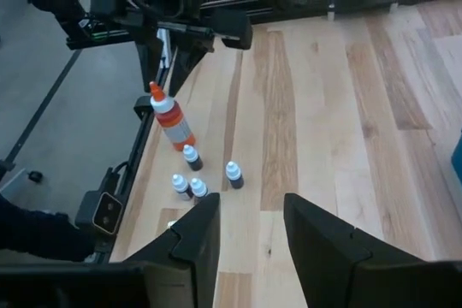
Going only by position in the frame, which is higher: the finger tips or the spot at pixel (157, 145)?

the spot at pixel (157, 145)

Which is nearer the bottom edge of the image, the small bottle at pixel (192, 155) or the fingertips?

the fingertips

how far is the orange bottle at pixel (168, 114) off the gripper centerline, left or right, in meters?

left 0.083 meters

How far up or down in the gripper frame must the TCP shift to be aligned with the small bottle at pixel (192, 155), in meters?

down 0.072 meters

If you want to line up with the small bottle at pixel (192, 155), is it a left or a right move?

left

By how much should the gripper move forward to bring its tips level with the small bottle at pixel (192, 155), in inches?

9.8 inches

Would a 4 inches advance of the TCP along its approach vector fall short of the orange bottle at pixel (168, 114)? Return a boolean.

true

